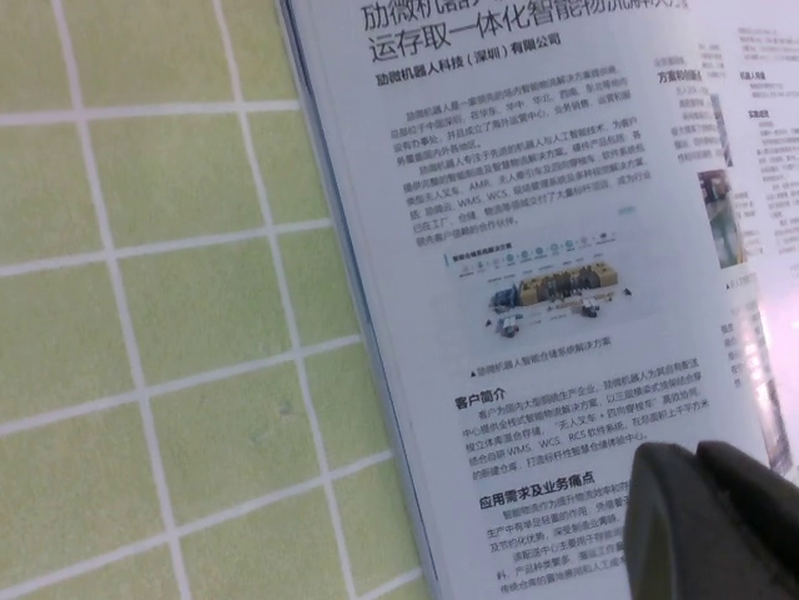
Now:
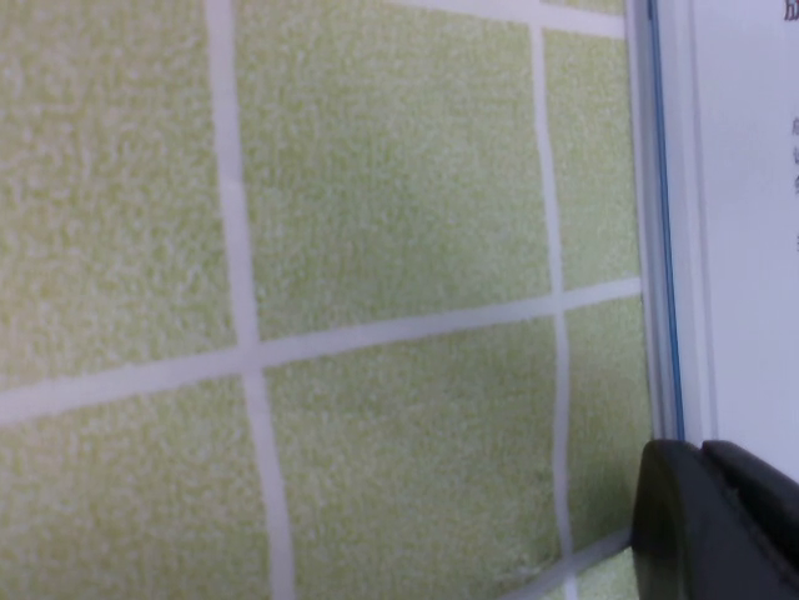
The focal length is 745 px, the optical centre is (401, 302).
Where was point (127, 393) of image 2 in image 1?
[60, 268]
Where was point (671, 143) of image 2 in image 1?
[333, 153]
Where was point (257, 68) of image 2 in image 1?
[101, 148]
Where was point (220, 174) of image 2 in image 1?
[89, 189]
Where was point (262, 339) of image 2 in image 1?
[114, 249]
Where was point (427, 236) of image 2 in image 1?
[191, 206]
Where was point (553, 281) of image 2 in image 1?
[268, 223]
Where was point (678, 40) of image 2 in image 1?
[328, 104]
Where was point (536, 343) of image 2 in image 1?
[261, 251]
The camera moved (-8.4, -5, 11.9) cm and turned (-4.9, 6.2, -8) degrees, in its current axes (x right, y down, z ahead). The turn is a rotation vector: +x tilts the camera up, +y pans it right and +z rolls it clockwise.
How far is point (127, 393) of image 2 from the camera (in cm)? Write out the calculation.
Same point in image 1: (60, 268)
Lens distortion: small
Corrected for the turn = (60, 268) rotated by (4.9, -6.2, 8) degrees = (-34, 144)
Disparity in y = 144 − 393 = -249 px
Pixels from centre = 144 − 302 = -158 px
Depth = (focal length × move down − pixels from centre × move ahead) / disparity = (745 × (-5) − (-158) × 11.9) / (-249) = (-3725 − (-1880.2)) / (-249) = -1844.8 / (-249) = 7.4 cm
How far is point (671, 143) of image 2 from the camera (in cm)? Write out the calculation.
Same point in image 1: (333, 153)
Lens distortion: small
Corrected for the turn = (333, 153) rotated by (4.9, -6.2, 8) degrees = (275, 69)
Disparity in x = 275 − 671 = -396 px
Pixels from centre = 275 − 401 = -126 px
Depth = (focal length × move right − pixels from centre × move ahead) / disparity = (745 × (-8.4) − (-126) × 11.9) / (-396) = (-6258 − (-1499.4)) / (-396) = -4758.6 / (-396) = 12.0 cm
